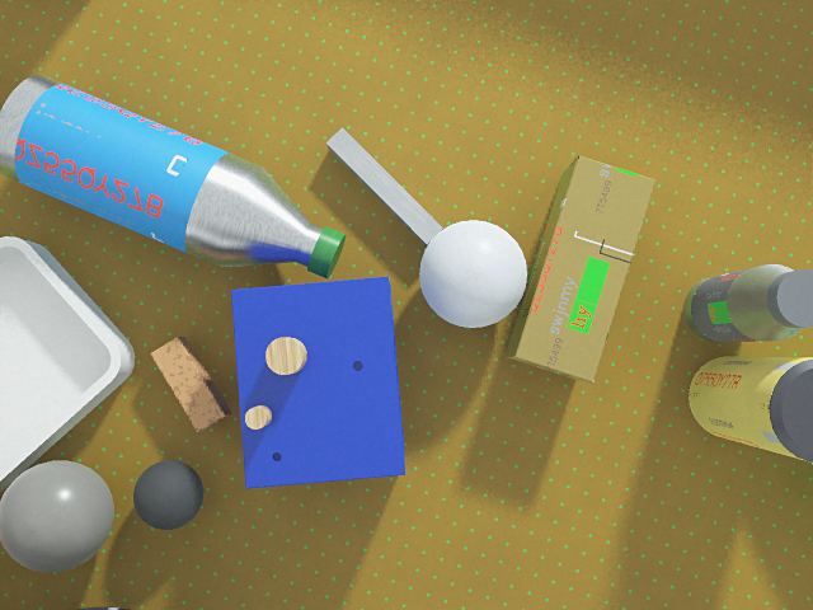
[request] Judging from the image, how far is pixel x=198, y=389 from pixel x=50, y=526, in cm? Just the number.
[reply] 11.5
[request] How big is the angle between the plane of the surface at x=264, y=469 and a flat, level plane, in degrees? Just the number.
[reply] 0
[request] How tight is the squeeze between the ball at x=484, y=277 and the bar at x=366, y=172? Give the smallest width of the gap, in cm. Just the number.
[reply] 0.4
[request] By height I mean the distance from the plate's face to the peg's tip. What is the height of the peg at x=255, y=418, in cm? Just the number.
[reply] 1.8
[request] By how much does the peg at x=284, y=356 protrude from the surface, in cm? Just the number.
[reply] 1.8
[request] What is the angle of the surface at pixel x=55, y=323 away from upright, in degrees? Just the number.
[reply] 90
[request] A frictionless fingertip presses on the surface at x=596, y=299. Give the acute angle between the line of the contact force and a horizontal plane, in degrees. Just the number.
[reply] 90
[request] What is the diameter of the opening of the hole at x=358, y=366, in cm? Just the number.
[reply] 0.6
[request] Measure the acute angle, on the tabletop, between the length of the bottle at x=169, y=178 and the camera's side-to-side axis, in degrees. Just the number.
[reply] 23
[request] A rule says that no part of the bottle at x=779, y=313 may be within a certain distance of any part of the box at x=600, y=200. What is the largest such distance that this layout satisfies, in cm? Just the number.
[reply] 5.3
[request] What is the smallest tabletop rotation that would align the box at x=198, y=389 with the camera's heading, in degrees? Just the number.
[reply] 32
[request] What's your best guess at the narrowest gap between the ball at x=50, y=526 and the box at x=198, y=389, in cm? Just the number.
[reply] 6.4
